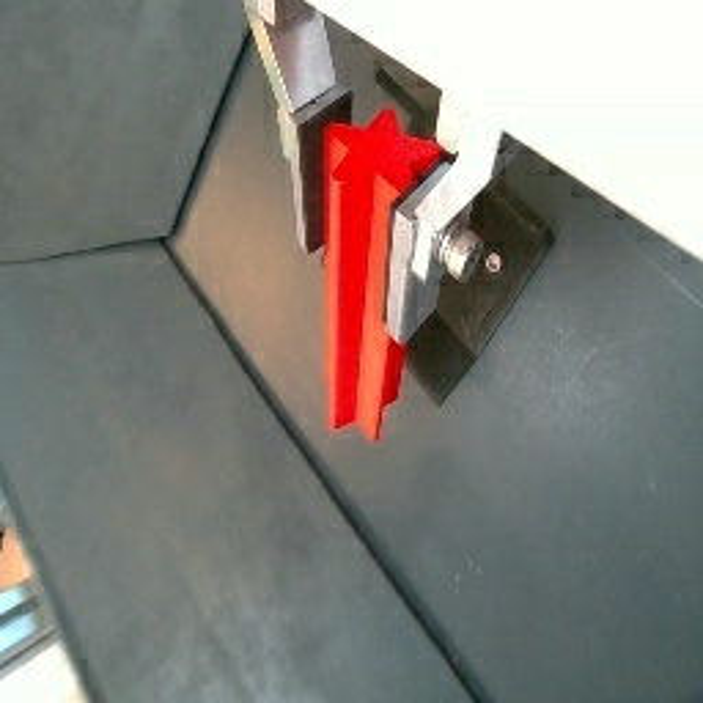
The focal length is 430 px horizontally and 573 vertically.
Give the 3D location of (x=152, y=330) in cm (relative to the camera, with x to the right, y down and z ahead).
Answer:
(-18.5, -1.5, 41.3)

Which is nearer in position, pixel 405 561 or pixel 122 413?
pixel 405 561

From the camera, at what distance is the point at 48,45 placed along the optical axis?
360 millimetres

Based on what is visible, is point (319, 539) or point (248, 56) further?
point (248, 56)

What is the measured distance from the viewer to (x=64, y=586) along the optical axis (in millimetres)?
332

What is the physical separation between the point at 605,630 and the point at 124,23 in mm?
505

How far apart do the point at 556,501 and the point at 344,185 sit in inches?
9.68

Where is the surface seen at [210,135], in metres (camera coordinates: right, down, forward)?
(-0.129, -0.156, 0.412)

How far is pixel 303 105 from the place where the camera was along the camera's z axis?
12.7cm

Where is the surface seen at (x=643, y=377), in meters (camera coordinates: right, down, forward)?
(0.184, 0.012, 0.259)

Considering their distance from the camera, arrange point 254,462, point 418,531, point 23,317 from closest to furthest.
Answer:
point 418,531
point 254,462
point 23,317

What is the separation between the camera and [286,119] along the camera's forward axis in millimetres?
128

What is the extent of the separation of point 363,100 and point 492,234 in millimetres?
131

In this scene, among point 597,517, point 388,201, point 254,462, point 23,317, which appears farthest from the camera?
point 23,317

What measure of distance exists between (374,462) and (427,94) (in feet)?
0.709

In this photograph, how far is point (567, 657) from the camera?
29.2 cm

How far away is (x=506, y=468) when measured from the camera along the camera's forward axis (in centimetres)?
30.3

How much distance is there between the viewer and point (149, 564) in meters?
0.340

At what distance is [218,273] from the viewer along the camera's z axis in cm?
42.1

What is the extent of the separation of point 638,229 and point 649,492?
0.122 meters

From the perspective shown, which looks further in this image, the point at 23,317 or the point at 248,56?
the point at 23,317

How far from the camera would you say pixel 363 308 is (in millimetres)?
154

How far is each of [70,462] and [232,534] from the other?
0.492ft
